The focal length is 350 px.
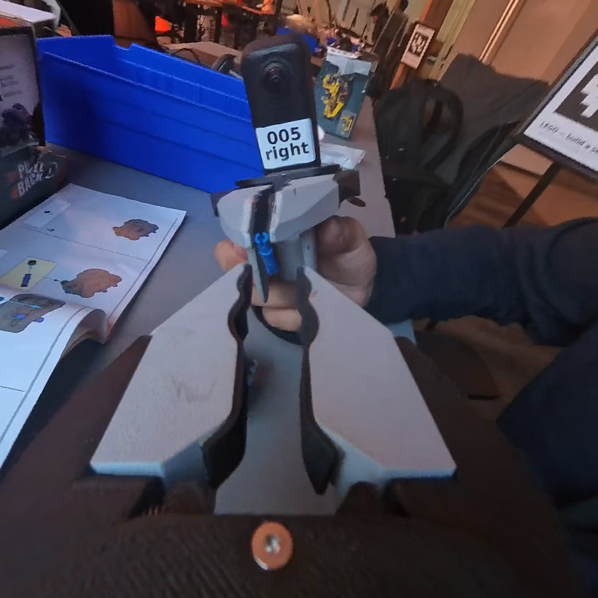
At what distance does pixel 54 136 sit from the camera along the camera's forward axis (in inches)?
16.24

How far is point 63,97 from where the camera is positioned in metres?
0.38

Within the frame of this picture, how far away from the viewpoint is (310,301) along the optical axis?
10.9 centimetres

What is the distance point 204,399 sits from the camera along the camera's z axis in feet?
0.25

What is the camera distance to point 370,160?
808mm

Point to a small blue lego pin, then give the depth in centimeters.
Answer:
(267, 252), 13.7 centimeters

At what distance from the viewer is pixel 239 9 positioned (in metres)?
4.16

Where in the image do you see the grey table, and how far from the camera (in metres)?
(188, 245), 0.348 metres

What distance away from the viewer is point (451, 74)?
1324 millimetres

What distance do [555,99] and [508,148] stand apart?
0.23 m

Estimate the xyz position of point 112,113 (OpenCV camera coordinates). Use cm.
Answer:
(-21.5, -21.1, 38.9)

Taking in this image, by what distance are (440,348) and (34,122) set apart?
50.1 cm

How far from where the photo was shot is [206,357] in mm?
86

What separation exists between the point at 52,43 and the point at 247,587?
573 millimetres

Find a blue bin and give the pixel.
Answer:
(138, 109)

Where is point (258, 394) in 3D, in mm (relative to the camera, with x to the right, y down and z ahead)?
(-30, 67, 243)

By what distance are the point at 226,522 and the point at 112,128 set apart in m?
0.47
